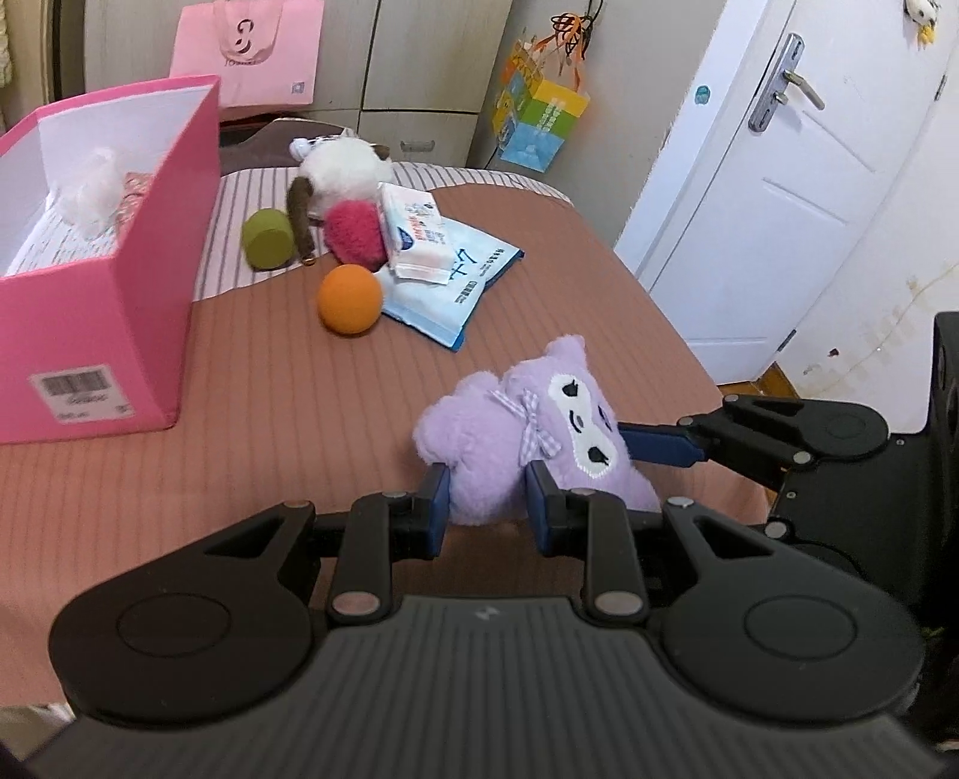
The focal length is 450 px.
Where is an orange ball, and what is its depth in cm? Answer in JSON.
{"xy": [351, 293], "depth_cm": 24.9}
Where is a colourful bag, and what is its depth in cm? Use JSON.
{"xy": [540, 101], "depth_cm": 70.9}
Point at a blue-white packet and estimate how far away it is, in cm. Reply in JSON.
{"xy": [441, 312], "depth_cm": 27.9}
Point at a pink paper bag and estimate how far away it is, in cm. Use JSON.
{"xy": [261, 47], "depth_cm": 62.9}
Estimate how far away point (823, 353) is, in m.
1.19
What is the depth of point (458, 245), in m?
0.33
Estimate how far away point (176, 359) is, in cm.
20.3
